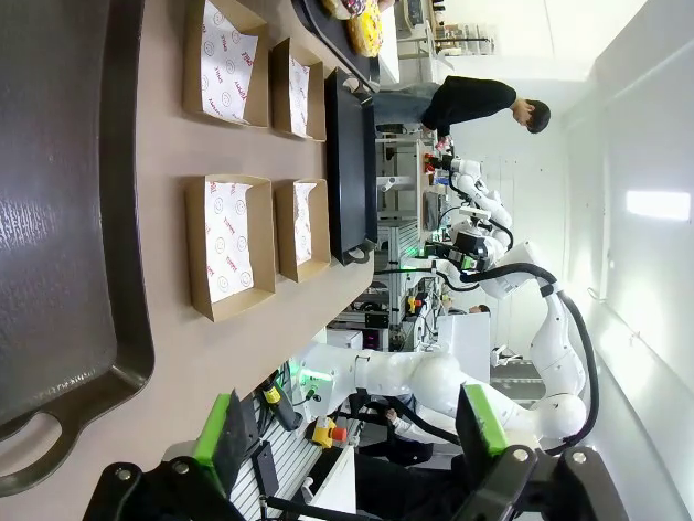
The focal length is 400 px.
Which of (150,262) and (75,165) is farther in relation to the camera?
(150,262)

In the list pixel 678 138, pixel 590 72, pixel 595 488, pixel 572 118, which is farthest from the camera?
pixel 572 118

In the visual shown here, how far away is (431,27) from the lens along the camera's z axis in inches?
142.20

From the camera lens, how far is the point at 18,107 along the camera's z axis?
0.602ft

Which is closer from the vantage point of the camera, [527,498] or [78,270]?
[527,498]

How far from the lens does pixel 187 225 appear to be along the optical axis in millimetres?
371

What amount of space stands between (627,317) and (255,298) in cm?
355.7

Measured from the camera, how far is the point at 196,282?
1.230ft

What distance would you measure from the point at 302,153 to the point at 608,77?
3900mm

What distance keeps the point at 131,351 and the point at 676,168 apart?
3.136m

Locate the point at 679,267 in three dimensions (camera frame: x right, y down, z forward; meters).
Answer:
(2.298, 0.040, 2.081)

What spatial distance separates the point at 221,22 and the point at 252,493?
843 millimetres

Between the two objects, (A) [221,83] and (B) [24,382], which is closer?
(B) [24,382]

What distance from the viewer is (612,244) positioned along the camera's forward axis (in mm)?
3291

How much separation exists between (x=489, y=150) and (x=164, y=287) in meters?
4.642

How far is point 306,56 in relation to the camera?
60.7 centimetres

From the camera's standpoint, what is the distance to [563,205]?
14.165 feet

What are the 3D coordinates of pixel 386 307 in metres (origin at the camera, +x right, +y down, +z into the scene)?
(0.267, 0.314, 2.662)

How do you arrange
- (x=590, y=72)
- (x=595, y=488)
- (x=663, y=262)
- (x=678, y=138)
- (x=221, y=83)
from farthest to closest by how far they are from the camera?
(x=590, y=72)
(x=663, y=262)
(x=678, y=138)
(x=221, y=83)
(x=595, y=488)

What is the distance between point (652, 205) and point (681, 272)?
66.3 cm

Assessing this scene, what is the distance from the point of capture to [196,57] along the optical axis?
33.7cm

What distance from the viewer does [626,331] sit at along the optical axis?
2.852m

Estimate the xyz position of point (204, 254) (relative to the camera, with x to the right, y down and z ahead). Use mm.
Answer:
(-135, -6, 363)
